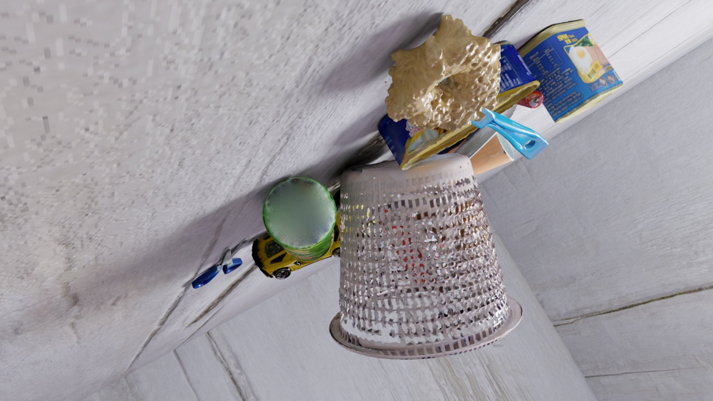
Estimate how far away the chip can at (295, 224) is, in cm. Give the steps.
Edge pixels: (299, 176), (299, 261)
Actual span across the view: about 9.6 cm
Span in pixels = 261 - 176 = 85 px
Focal length: about 510 px
Depth = focal length * actual span / span in pixels = 510 * 9.6 / 85 = 57.6 cm
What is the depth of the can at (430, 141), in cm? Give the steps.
Edge pixels: (402, 169), (539, 83)
Actual span across the view: about 15.3 cm
Span in pixels = sqrt((539 - 402)^2 + (169 - 83)^2) = 162 px
Depth = focal length * actual span / span in pixels = 510 * 15.3 / 162 = 48.2 cm
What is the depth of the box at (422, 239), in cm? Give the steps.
Edge pixels: (429, 187), (429, 291)
Actual span across the view: about 18.3 cm
Span in pixels = 291 - 187 = 104 px
Depth = focal length * actual span / span in pixels = 510 * 18.3 / 104 = 89.7 cm
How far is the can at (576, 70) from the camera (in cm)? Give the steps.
Edge pixels: (543, 29), (591, 106)
Actual span across the view: about 9.5 cm
Span in pixels = sqrt((591 - 543)^2 + (106 - 29)^2) = 91 px
Depth = focal length * actual span / span in pixels = 510 * 9.5 / 91 = 53.2 cm
